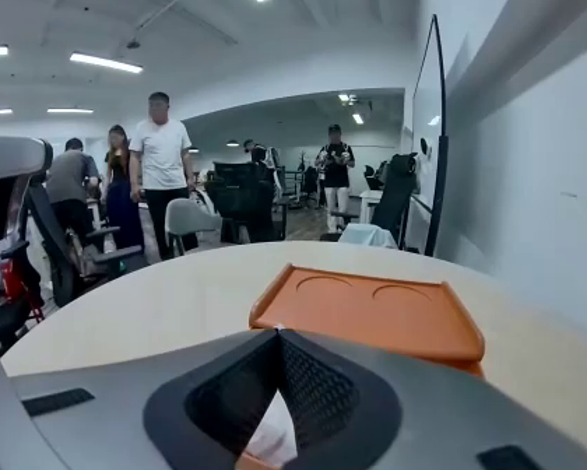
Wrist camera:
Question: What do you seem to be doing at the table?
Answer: Handling a white, tissue-like item

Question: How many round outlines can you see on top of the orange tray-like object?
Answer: There are two round outlines on it.

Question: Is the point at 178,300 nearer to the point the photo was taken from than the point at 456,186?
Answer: Yes.

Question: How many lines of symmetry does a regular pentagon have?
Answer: Five

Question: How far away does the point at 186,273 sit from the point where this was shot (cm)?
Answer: 47.6 cm.

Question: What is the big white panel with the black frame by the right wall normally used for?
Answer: Writing and drawing on

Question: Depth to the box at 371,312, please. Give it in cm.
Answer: 23.7 cm.

